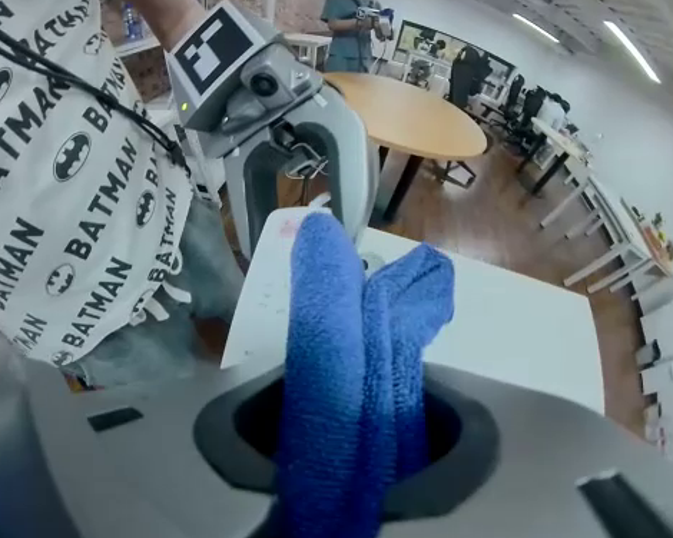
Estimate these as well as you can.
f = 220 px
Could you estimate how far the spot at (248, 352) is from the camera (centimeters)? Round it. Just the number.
12

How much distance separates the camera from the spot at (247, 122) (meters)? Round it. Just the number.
0.12

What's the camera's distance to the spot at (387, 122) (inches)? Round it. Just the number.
28

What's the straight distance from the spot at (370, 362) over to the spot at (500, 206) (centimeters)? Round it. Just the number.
241

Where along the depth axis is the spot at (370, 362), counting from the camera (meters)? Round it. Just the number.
0.07

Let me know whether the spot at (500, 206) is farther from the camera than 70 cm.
Yes

